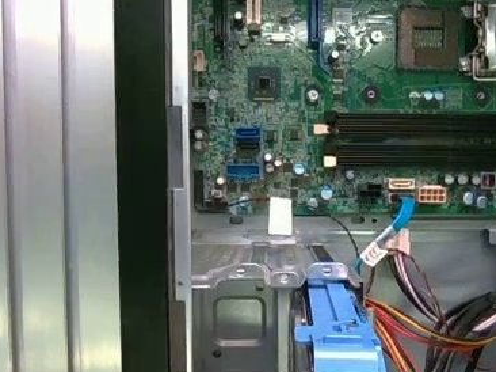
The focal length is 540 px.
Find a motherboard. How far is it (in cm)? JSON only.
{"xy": [339, 103], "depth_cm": 35.6}
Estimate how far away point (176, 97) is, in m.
0.206
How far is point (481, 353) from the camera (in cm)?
38.6
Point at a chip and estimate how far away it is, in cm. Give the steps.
Position in the image: (428, 46)
Opposite edges: (397, 38), (458, 38)
Size in pixels = 458 - 397 = 61 px
Real size ≈ 4.1 cm
Depth = focal length * real size / size in pixels = 540 * 4.1 / 61 = 36.3 cm
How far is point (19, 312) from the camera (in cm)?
37.5
